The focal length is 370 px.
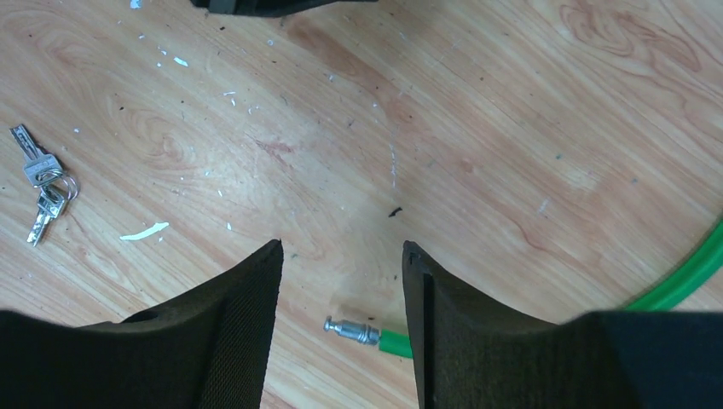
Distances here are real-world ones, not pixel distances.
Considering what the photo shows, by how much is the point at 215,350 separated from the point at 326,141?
0.156 metres

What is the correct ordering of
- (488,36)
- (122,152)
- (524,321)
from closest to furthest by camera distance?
(524,321) → (488,36) → (122,152)

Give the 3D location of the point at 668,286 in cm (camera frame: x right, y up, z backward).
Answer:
(18.5, -5.0, -21.6)

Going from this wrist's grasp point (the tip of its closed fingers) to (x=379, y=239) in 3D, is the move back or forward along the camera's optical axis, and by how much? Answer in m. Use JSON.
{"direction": "forward", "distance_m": 0.073}

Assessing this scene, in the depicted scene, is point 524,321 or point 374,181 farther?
point 374,181

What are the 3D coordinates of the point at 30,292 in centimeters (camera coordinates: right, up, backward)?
(-21.7, -6.0, -24.0)

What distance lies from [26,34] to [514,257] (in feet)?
1.043

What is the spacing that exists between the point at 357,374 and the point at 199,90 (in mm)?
201

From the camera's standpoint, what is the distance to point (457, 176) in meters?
0.214

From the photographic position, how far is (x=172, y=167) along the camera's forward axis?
22.2cm

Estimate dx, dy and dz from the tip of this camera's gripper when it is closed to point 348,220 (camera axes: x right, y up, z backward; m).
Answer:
(0.000, 0.009, -0.072)

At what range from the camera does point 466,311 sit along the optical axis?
77mm

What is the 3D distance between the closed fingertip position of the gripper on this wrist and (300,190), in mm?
81

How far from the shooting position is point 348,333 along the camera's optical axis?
22.8 centimetres

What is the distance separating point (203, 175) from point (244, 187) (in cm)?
2.6

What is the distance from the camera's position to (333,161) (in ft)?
0.709

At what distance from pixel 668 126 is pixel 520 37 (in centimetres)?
9.8

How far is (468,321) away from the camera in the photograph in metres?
0.068

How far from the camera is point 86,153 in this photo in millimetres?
223

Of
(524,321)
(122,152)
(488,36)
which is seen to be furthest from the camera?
(122,152)

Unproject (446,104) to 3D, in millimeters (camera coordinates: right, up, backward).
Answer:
(50, 56, -208)

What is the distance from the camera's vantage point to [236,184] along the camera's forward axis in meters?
0.221

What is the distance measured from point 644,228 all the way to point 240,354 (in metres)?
0.234

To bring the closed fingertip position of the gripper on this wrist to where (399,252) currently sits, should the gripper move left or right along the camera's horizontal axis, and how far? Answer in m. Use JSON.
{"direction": "right", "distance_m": 0.031}

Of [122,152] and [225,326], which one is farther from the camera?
[122,152]

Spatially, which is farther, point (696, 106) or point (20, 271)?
point (20, 271)

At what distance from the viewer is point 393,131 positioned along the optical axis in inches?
8.34
